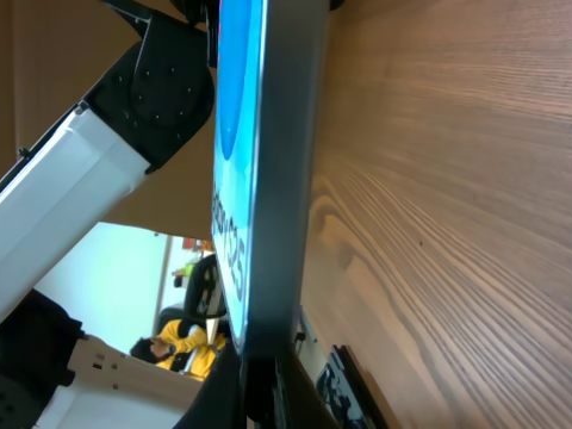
Question: What's the depth of the phone @ (281, 155) in this frame?
Answer: about 0.047 m

Question: How much distance separates the camera from the point at (560, 257)?
Answer: about 0.290 m

Question: Judging by depth only, is the point at (487, 69) nearer to the viewer than the point at (120, 252)?
Answer: yes

